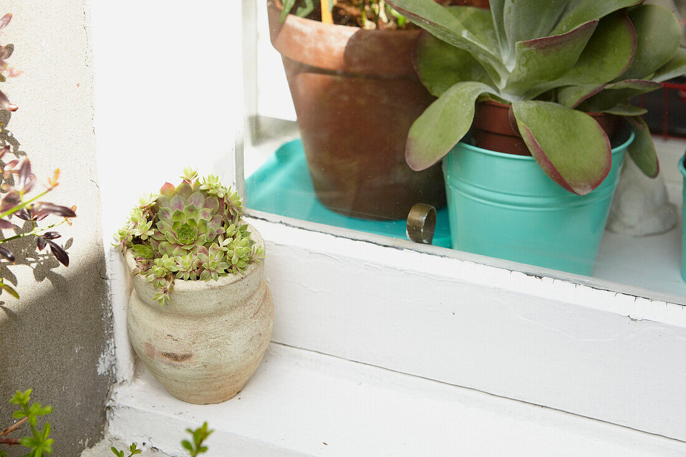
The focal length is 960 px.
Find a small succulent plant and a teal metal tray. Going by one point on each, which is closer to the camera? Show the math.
Small succulent plant: pixel (189, 234), depth ≈ 77.2 cm
Teal metal tray: pixel (303, 203), depth ≈ 90.1 cm
Comparison: 77.2 < 90.1
Closer to the camera: small succulent plant
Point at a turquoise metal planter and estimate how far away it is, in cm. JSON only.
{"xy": [526, 209], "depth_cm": 79.7}
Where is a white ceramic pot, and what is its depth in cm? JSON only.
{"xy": [202, 332], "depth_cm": 77.3}
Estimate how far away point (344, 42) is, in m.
0.820
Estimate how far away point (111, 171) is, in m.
0.781
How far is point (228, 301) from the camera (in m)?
0.772
